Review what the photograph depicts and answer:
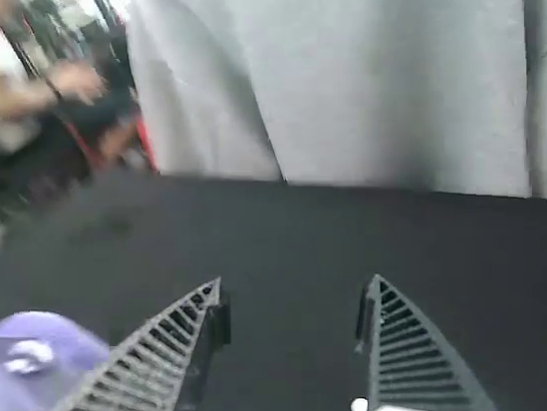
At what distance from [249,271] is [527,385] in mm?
215

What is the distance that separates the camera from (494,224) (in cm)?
34.8

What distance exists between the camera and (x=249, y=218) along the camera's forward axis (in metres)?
0.445

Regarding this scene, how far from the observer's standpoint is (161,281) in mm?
414

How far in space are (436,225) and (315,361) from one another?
0.148 metres

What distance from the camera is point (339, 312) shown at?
1.081ft

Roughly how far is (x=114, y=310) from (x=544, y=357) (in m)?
0.332

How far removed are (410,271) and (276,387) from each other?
128 mm

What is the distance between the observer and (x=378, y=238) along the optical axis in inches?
14.66

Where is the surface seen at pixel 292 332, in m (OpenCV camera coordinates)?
(0.014, 0.092, 0.328)

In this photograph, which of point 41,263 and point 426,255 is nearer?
point 426,255

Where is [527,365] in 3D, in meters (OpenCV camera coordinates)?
(0.146, 0.092, 0.263)

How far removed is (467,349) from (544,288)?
0.067 metres

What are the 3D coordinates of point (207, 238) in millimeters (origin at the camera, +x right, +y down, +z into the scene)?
(-65, 33, 441)

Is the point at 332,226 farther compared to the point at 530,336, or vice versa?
the point at 332,226

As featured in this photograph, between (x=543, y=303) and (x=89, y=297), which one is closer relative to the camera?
(x=543, y=303)

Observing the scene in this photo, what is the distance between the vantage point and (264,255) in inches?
15.68

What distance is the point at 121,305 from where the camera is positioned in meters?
0.407

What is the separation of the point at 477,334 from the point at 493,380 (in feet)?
0.101

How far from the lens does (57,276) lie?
1.551ft

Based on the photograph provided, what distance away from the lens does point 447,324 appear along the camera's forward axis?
297 millimetres
